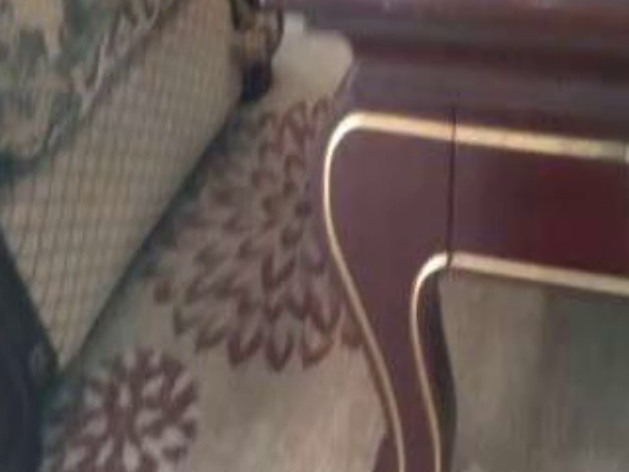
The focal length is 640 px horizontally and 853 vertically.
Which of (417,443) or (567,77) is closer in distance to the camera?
(567,77)

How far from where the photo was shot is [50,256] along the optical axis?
838 mm

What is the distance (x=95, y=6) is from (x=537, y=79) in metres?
0.58

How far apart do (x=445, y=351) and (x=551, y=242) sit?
0.18 metres

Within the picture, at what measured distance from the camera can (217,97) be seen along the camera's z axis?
48.25 inches

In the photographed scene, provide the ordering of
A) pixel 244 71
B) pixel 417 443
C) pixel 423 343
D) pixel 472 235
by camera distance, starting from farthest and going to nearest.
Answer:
pixel 244 71
pixel 417 443
pixel 423 343
pixel 472 235

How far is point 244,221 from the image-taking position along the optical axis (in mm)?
1140

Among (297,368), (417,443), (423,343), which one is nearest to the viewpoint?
(423,343)

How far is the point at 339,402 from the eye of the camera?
2.858 ft

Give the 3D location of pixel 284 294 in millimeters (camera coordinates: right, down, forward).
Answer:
(-47, 71, 1020)

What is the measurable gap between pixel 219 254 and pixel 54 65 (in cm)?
39.8

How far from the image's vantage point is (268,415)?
0.87m

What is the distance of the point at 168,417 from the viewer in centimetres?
89.0

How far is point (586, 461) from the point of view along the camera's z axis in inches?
29.70

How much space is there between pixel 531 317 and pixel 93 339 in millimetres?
667

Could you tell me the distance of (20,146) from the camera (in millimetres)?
760

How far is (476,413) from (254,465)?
0.977ft

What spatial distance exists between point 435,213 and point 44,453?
0.63 m

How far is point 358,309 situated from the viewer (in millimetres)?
599

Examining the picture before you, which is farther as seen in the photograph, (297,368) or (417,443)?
(297,368)

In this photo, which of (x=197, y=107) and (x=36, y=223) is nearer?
(x=36, y=223)

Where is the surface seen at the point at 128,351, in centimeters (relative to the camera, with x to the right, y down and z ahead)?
(-28.1, 13.3, 98.2)

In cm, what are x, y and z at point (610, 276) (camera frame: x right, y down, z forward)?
(23.1, 2.3, 48.1)
